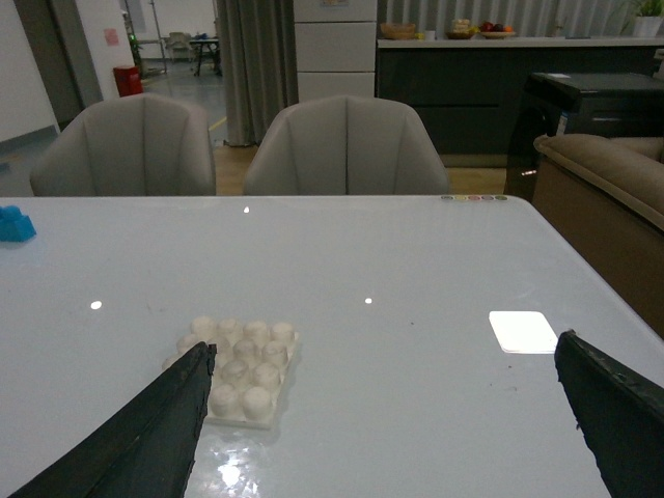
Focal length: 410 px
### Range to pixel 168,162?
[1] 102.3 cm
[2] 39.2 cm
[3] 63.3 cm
[1]

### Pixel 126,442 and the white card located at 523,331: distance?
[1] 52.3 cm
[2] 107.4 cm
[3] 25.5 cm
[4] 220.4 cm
[1]

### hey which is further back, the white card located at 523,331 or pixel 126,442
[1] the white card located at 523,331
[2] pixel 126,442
[1]

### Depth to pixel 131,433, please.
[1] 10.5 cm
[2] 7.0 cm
[2]

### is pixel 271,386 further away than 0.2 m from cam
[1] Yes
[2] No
[1]

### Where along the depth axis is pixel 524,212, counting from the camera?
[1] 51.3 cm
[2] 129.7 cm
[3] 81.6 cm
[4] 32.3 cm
[3]

